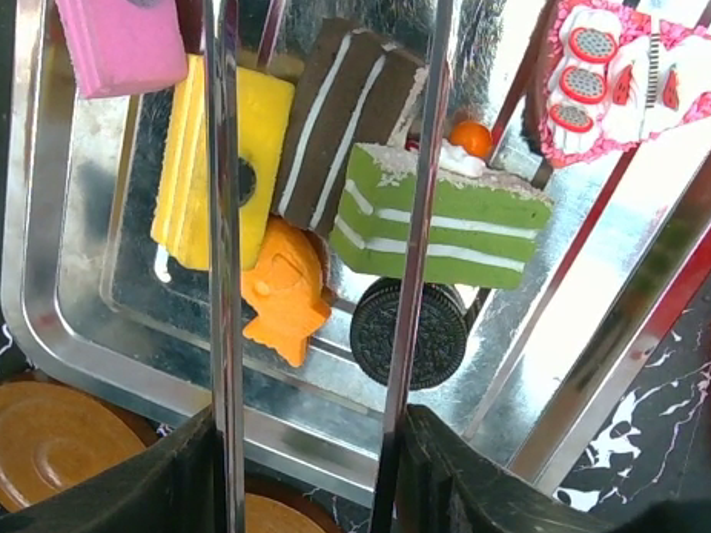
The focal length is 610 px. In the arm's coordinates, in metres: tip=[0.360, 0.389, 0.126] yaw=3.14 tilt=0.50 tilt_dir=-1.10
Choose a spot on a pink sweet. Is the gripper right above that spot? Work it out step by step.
Pink sweet: at (117, 14)
Spot straight below the gripper: (375, 291)
Offset right in the image ≈ -0.074 m
Offset up in the image ≈ 0.091 m
Image right, in the arm's axes = (cos(yaw), sin(yaw)) = (cos(3.14), sin(3.14)) = (-1.000, 0.002)
Image up, in the arm's axes = (-sin(yaw), cos(yaw)) = (-0.002, -1.000)
Move = offset right * image right + offset up * image up = -0.074 * (-1.000, 0.002) + 0.091 * (-0.002, -1.000) = (0.074, -0.091) m
Goal = tip + move = (0.360, 0.389) + (0.074, -0.091) = (0.434, 0.298) m
Length of the move = sqrt(0.074^2 + (-0.091)^2) = 0.117 m
Lined up (within 0.02 m)? 0.117 >= 0.02, so no
